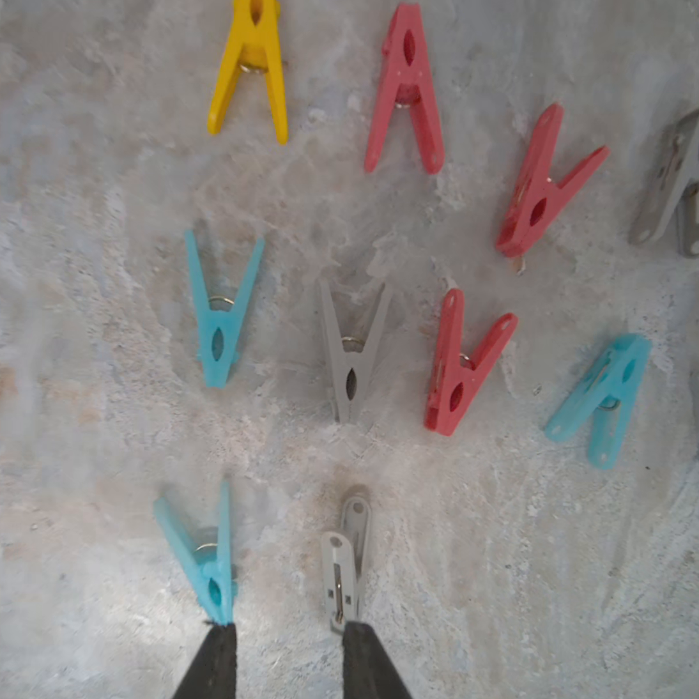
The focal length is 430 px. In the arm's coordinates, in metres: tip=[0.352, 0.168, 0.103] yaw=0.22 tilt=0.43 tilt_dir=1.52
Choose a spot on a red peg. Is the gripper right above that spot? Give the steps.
Red peg: pixel (540, 197)
Spot straight below the gripper: (266, 511)
Gap right in the image ≈ 0.109 m
Gap up in the image ≈ 0.123 m
Image right, in the arm's axes = (cos(yaw), sin(yaw)) = (cos(0.22), sin(0.22)) = (0.976, 0.218)
Image up, in the arm's axes = (-sin(yaw), cos(yaw)) = (-0.218, 0.976)
Move = gap right × image right + gap up × image up = 0.109 × (0.976, 0.218) + 0.123 × (-0.218, 0.976) = (0.080, 0.144) m
New position = tip + move = (0.352, 0.168) + (0.080, 0.144) = (0.432, 0.312) m
Distance to move = √(0.080² + 0.144²) = 0.165 m
Lined up (within 0.02 m)? 0.165 ≥ 0.02, so no
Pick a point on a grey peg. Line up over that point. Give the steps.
Grey peg: pixel (353, 362)
Spot straight below the gripper: (266, 511)
Gap right in the image ≈ 0.033 m
Gap up in the image ≈ 0.060 m
Image right, in the arm's axes = (cos(yaw), sin(yaw)) = (cos(0.22), sin(0.22)) = (0.976, 0.218)
Image up, in the arm's axes = (-sin(yaw), cos(yaw)) = (-0.218, 0.976)
Move = gap right × image right + gap up × image up = 0.033 × (0.976, 0.218) + 0.060 × (-0.218, 0.976) = (0.019, 0.066) m
New position = tip + move = (0.352, 0.168) + (0.019, 0.066) = (0.371, 0.234) m
Distance to move = √(0.019² + 0.066²) = 0.069 m
Lined up before moving (within 0.02 m)? 0.069 ≥ 0.02, so no
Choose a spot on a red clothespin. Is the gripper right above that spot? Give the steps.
Red clothespin: pixel (407, 91)
Spot straight below the gripper: (266, 511)
Gap right in the image ≈ 0.053 m
Gap up in the image ≈ 0.158 m
Image right, in the arm's axes = (cos(yaw), sin(yaw)) = (cos(0.22), sin(0.22)) = (0.976, 0.218)
Image up, in the arm's axes = (-sin(yaw), cos(yaw)) = (-0.218, 0.976)
Move = gap right × image right + gap up × image up = 0.053 × (0.976, 0.218) + 0.158 × (-0.218, 0.976) = (0.017, 0.166) m
New position = tip + move = (0.352, 0.168) + (0.017, 0.166) = (0.369, 0.334) m
Distance to move = √(0.017² + 0.166²) = 0.167 m
Lined up (within 0.02 m)? 0.167 ≥ 0.02, so no
